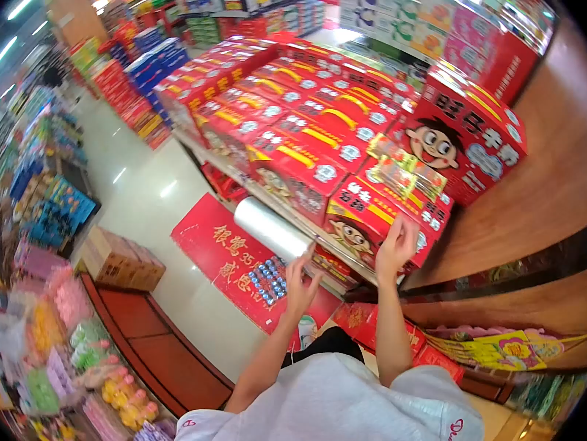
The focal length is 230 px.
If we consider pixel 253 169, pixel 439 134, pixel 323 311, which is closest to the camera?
pixel 439 134

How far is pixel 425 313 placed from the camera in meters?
0.557

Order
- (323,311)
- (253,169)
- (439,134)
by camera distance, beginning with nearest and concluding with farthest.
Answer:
1. (439,134)
2. (253,169)
3. (323,311)

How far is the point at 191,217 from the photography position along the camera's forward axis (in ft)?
5.557

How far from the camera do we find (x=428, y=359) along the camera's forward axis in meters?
0.628

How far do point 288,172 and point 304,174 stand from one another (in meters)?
0.041

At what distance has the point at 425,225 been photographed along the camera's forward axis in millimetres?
492

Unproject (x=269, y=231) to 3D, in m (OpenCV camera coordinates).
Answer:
(-0.081, 0.036, 0.779)

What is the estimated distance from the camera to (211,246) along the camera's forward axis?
1.582 m

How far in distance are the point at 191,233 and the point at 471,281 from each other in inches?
68.30

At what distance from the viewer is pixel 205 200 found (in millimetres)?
1671

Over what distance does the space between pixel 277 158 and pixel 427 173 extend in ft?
1.307

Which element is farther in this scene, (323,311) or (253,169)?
(323,311)

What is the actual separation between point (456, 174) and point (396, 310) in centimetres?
36.3

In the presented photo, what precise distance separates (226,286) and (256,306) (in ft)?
0.857

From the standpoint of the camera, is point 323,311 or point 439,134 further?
point 323,311

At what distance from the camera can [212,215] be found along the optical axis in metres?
1.649

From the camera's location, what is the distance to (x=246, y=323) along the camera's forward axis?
1.173 meters

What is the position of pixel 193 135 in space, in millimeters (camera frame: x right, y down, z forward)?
(-409, -353, 821)

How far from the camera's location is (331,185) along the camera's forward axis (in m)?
0.542

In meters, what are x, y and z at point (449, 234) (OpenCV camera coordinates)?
(0.464, 0.041, 0.555)

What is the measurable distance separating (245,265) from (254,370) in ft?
3.780
